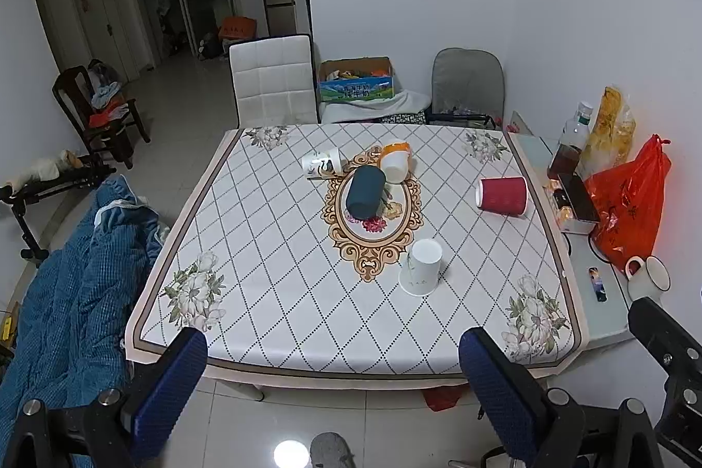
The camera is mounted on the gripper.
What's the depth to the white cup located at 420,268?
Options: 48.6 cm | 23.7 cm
48.6 cm
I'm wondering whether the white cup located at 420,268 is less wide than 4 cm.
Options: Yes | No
No
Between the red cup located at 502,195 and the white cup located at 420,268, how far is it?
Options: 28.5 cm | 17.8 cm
28.5 cm
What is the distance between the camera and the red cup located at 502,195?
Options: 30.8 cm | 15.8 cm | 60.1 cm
60.1 cm
